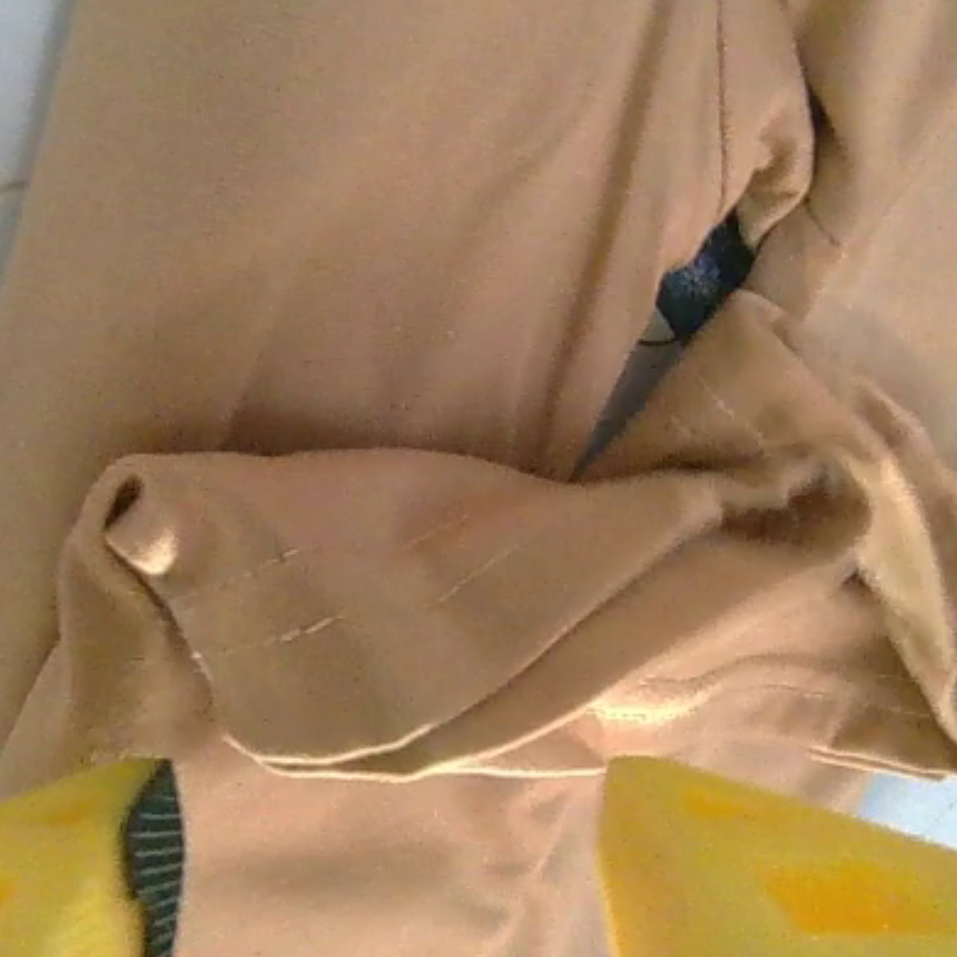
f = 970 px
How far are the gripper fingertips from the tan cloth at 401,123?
3 inches.
